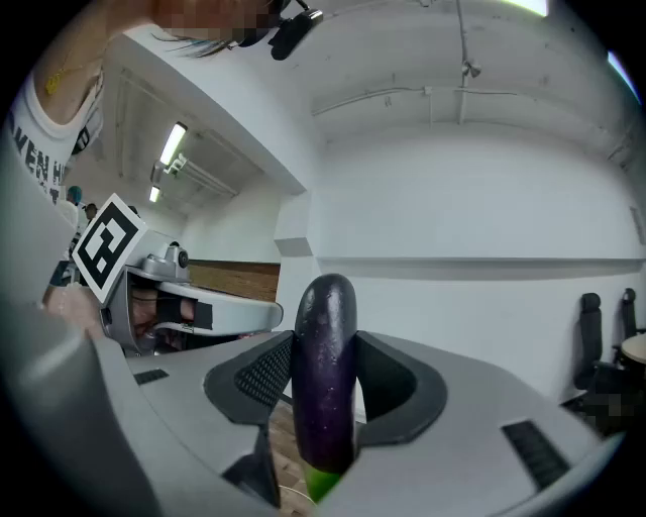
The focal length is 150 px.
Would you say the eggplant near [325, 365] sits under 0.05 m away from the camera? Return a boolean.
false
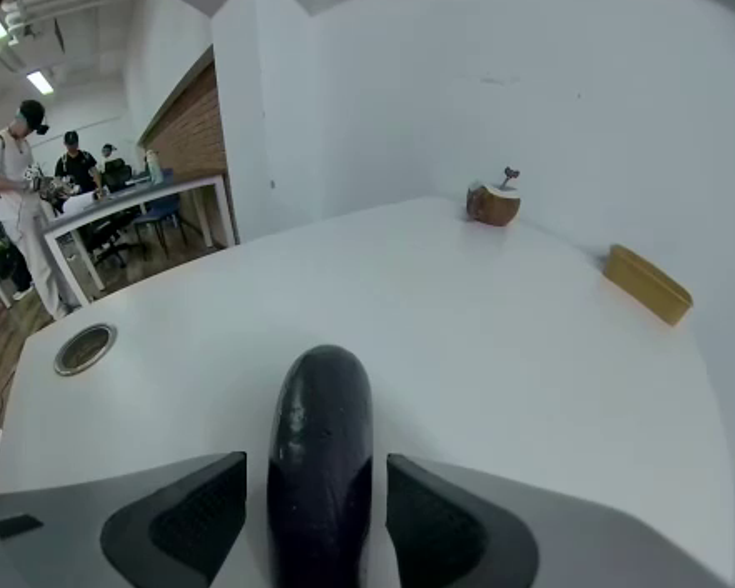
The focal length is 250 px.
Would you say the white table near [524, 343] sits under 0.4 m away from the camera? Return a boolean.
true
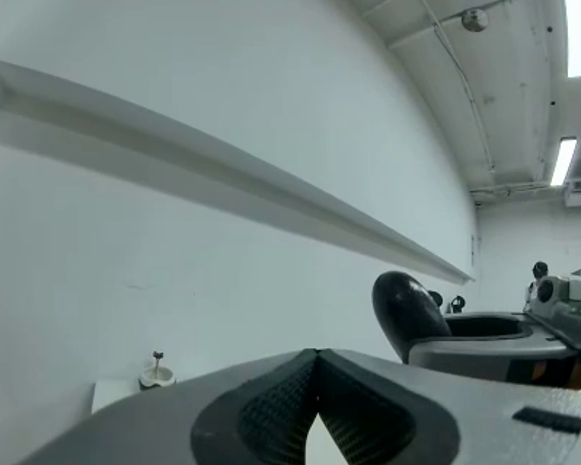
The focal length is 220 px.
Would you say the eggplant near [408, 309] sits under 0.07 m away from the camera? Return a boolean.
false
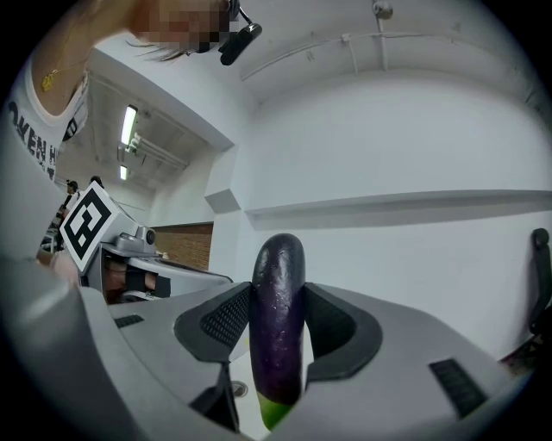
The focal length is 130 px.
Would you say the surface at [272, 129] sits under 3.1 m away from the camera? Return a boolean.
true
